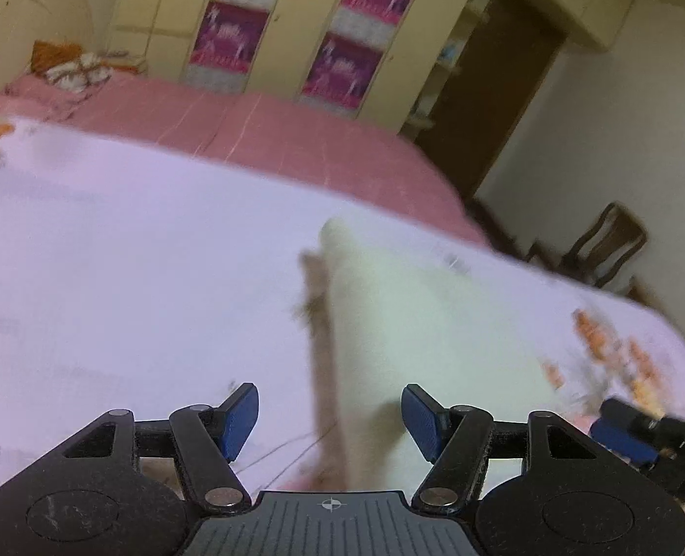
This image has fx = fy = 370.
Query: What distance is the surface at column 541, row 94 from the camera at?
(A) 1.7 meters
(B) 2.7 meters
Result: B
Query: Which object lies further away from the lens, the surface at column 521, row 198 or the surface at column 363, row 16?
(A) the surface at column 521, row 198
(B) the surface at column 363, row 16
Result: A
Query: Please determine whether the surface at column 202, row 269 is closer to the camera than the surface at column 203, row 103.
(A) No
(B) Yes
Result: B
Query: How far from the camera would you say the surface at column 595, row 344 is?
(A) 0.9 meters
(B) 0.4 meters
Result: B
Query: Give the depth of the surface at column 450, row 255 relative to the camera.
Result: 0.4 meters.
